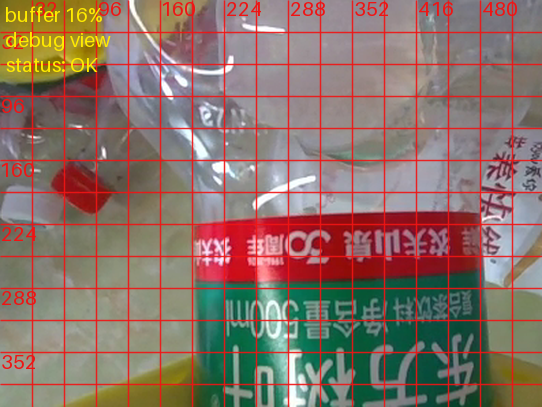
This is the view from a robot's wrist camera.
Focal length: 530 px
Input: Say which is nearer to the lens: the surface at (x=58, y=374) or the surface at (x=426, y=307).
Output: The surface at (x=426, y=307).
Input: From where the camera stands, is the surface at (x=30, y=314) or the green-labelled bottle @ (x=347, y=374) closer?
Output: The green-labelled bottle @ (x=347, y=374).
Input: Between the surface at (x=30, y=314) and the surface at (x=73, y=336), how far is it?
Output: 0.036 meters.
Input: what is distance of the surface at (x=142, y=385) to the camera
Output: 0.082 meters.
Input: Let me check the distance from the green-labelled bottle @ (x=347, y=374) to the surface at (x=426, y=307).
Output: 0.012 meters.
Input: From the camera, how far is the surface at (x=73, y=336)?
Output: 0.317 meters.
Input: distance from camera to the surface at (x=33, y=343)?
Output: 0.326 meters.
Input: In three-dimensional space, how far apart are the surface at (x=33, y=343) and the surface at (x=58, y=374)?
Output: 0.028 meters.
